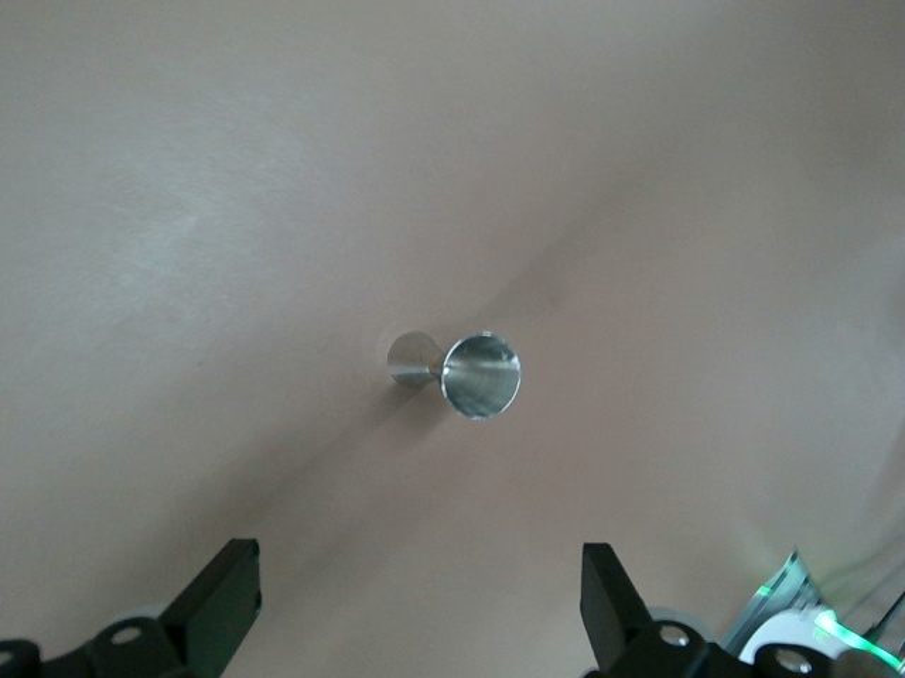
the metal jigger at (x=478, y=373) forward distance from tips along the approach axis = 6.1 inches
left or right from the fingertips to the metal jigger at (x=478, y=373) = right
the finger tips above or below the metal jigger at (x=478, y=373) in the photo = below
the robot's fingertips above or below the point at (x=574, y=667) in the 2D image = above
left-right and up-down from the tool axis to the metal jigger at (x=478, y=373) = right: 0.9 inches, then up: 1.3 inches
